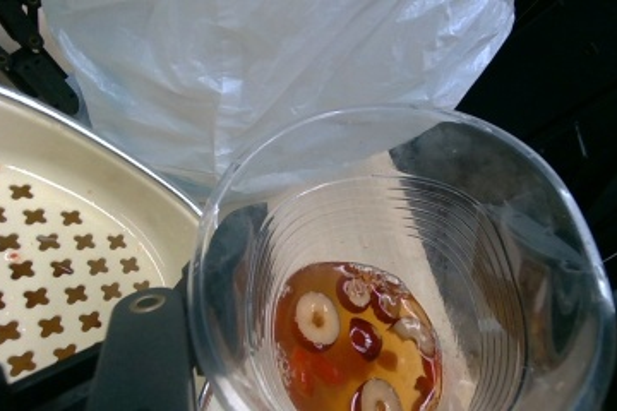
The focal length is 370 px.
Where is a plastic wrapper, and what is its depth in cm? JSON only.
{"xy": [201, 72], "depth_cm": 18.1}
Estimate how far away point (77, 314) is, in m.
0.132
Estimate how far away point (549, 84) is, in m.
1.414
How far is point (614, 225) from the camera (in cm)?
158.0
